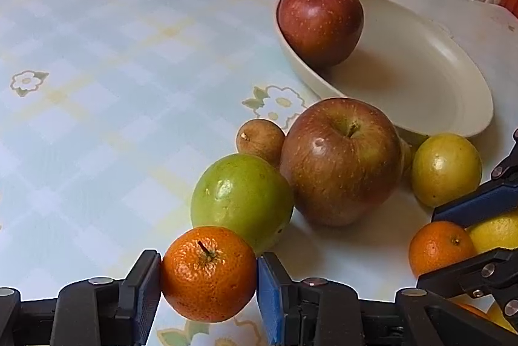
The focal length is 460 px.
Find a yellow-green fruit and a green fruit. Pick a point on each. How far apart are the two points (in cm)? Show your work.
Yellow-green fruit: pixel (448, 166), depth ≈ 23.3 cm
Green fruit: pixel (239, 194), depth ≈ 18.7 cm
Gap in the image plane ≈ 12.5 cm
Depth gap = 23.3 - 18.7 = 4.6 cm
Total distance = sqrt(gap in the image plane^2 + depth gap^2) = sqrt(12.5^2 + 4.6^2) = 13.3 cm
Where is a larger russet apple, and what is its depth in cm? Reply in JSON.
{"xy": [340, 163], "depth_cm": 19.7}
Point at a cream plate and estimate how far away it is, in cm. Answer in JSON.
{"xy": [404, 68], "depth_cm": 35.8}
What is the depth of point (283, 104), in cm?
29.9
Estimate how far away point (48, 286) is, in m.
0.185
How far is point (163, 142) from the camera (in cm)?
25.5
